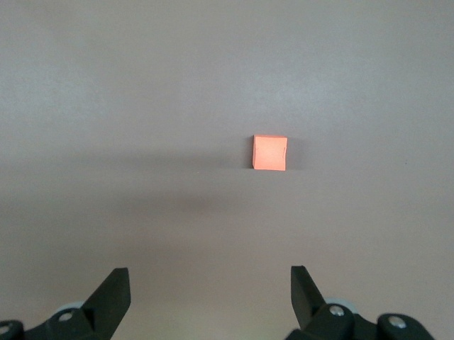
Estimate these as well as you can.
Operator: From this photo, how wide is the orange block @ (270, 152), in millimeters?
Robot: It measures about 69 mm.
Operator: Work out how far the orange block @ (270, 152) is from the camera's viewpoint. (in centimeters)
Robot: The camera is 52.7 cm from the orange block @ (270, 152).
